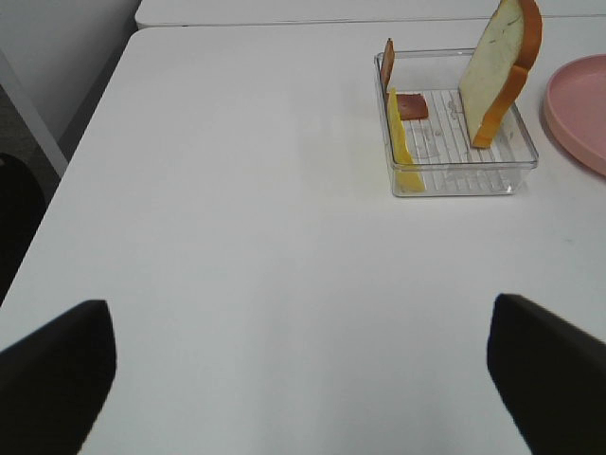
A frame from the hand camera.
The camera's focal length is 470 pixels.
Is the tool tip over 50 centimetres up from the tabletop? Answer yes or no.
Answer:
No
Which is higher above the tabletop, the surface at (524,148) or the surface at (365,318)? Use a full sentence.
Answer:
The one that's higher is the surface at (524,148).
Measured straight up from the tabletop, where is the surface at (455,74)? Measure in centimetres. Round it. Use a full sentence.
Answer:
Measured up from the tabletop, the surface at (455,74) is at 2 centimetres.
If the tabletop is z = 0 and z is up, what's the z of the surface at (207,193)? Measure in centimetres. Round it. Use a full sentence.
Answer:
Relative to the tabletop, the height of the surface at (207,193) is 0 centimetres.
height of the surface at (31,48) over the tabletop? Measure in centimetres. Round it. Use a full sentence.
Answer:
Relative to the tabletop, the height of the surface at (31,48) is 5 centimetres.
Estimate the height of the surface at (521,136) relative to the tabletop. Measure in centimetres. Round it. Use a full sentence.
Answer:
Measured up from the tabletop, the surface at (521,136) is at 4 centimetres.
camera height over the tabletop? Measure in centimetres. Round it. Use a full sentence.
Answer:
The lens's height over the tabletop is 35 centimetres.
